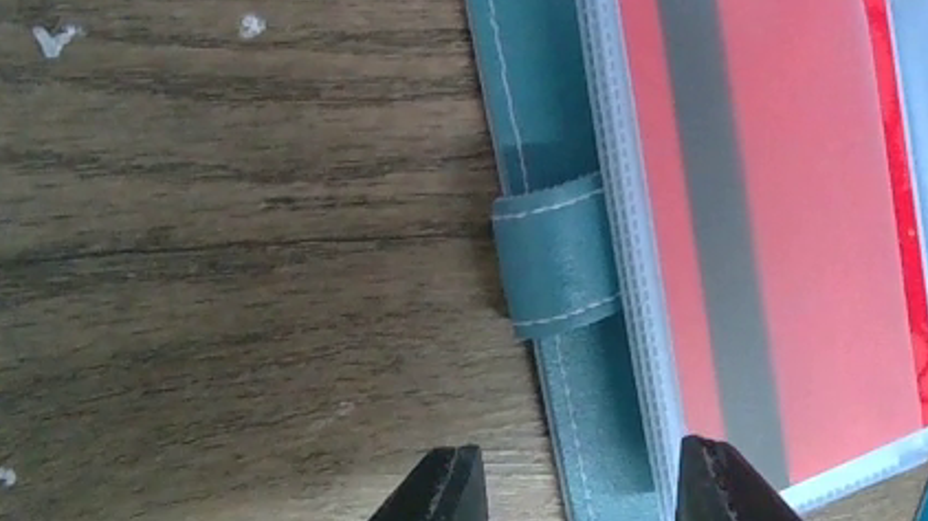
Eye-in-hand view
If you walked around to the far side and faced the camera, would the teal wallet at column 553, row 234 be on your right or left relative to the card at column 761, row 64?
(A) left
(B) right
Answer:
B
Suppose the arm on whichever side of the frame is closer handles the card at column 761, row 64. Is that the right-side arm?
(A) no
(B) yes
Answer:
B
